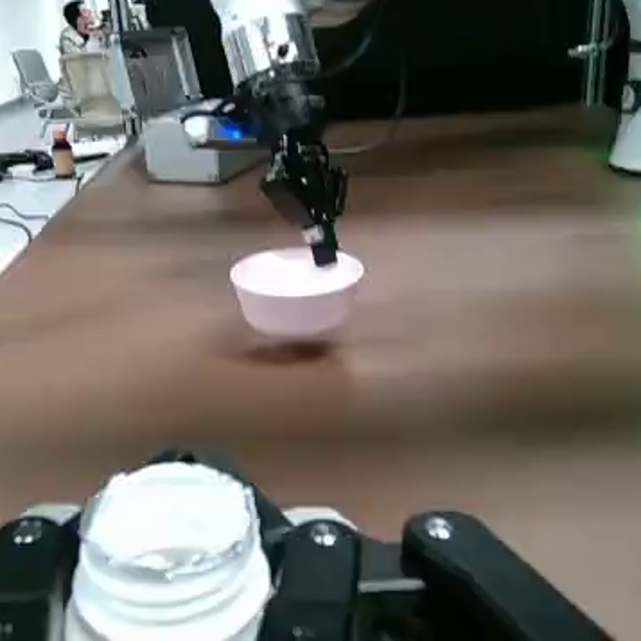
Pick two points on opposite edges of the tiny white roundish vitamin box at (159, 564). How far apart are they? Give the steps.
True size ≈ 2.8 cm
Edges: (78, 564), (268, 564)
Size in pixels = 268 − 78 = 190 px
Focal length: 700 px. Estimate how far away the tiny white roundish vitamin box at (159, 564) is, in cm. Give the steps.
Distance = focal length × true size ÷ size in pixels = 700 × 2.8 ÷ 190 = 10.3 cm
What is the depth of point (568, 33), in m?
1.70
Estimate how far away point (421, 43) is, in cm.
172.6
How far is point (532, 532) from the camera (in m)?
0.42
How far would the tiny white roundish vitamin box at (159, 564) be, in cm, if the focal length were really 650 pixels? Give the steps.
Distance = focal length × true size ÷ size in pixels = 650 × 2.8 ÷ 190 = 9.6 cm
